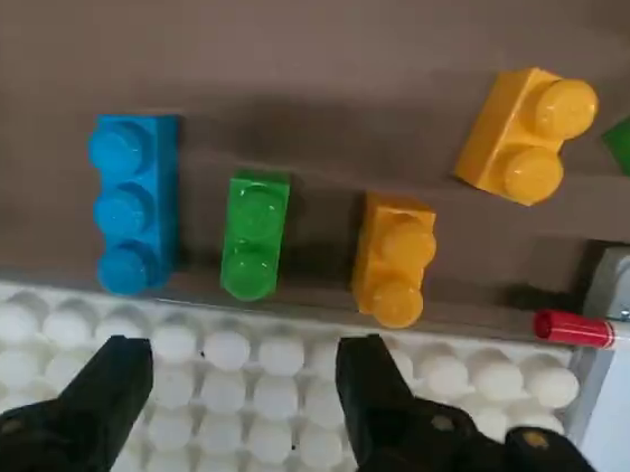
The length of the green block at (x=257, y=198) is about 6.7 cm.
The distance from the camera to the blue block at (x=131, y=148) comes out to 20.3 cm.
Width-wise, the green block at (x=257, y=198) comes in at 3.0 cm.
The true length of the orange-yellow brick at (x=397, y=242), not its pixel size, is 6.8 cm.
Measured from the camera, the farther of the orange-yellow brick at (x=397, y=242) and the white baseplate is the white baseplate.
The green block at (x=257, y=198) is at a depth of 21.1 cm.
